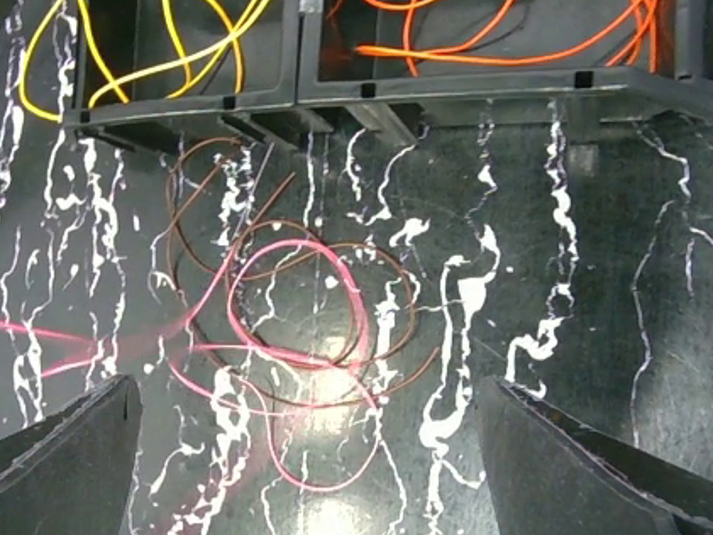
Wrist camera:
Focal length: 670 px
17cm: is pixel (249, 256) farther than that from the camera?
Yes
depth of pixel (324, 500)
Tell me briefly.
It's about 37.1cm away.
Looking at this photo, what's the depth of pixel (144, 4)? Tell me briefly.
43.6cm.
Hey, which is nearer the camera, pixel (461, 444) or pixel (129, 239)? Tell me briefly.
Closer: pixel (461, 444)
